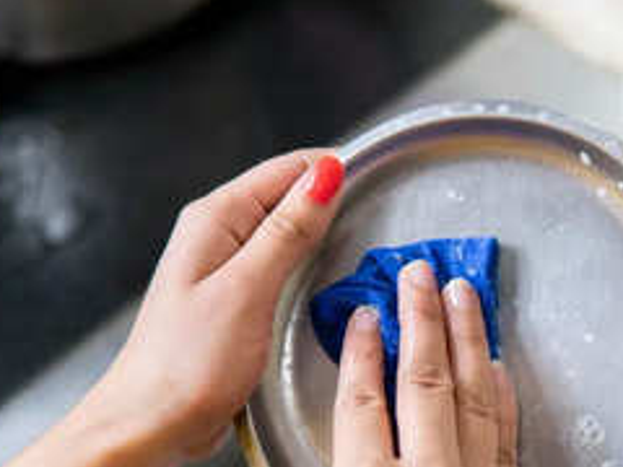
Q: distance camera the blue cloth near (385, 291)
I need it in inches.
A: 32.6 inches
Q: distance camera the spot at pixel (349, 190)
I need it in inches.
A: 34.2 inches
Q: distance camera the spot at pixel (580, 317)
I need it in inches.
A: 33.5 inches
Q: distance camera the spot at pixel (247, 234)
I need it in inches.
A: 33.2 inches
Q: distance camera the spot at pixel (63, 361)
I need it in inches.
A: 40.4 inches
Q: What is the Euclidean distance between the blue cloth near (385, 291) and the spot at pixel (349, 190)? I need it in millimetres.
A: 65 millimetres
